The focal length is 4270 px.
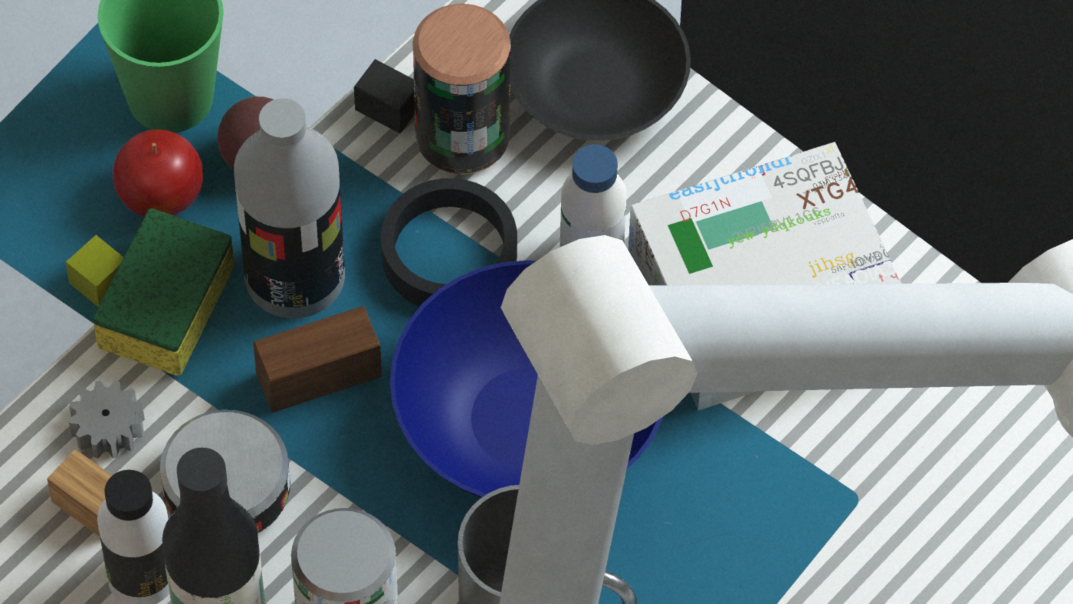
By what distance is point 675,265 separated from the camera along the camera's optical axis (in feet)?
9.40

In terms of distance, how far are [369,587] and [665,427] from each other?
0.29m

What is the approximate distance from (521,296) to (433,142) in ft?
3.03

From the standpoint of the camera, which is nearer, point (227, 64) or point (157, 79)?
point (157, 79)

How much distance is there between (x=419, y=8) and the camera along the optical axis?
3891mm

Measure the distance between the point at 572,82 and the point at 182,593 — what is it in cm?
52.7

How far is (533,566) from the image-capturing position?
2.19 m

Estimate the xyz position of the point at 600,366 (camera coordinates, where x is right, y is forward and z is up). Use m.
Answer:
(0.030, 1.998, -0.030)

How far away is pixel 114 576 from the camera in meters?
2.78

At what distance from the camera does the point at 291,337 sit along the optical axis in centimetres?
285.5

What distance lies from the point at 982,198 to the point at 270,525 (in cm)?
74.5

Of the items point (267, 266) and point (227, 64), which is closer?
point (267, 266)

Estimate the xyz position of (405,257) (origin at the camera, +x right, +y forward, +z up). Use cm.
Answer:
(-9.0, 293.9, 3.1)

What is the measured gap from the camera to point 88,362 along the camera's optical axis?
2.90 meters

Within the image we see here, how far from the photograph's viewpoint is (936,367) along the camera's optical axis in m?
2.11

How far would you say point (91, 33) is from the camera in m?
3.03

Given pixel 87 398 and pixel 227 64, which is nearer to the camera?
pixel 87 398

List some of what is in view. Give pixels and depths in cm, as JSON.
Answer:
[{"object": "block", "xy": [79, 488], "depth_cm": 281.0}, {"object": "bottle", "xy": [210, 538], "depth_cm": 263.7}]
